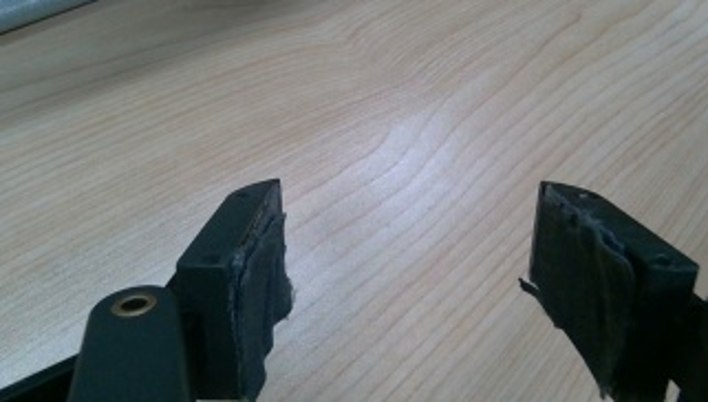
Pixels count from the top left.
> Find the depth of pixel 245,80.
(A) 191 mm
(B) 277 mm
(A) 191 mm
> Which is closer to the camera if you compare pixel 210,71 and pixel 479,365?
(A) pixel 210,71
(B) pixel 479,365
(B) pixel 479,365
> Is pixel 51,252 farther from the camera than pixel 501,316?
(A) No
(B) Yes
(A) No
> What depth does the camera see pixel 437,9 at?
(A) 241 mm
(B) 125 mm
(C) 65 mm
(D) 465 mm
(A) 241 mm
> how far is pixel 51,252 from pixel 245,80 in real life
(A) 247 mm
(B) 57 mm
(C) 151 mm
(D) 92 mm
(D) 92 mm
